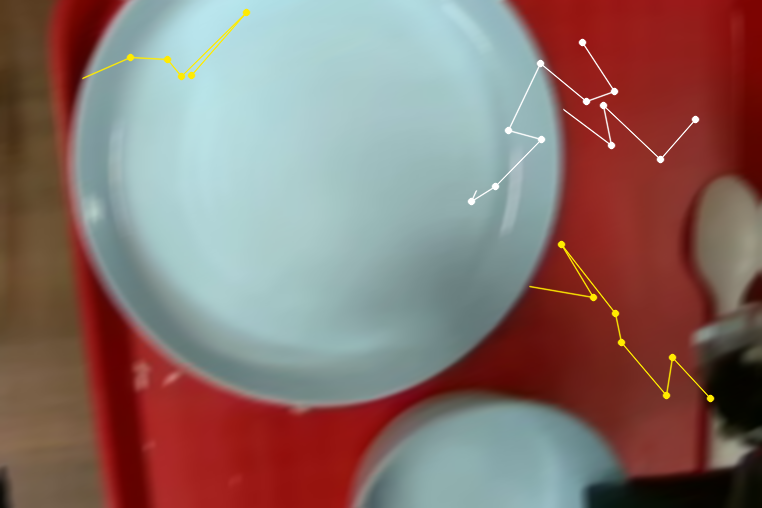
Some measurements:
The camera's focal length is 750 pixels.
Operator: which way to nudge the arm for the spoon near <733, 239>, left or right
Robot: right
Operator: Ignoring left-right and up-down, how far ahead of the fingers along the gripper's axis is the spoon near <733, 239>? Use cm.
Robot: 22.7 centimeters
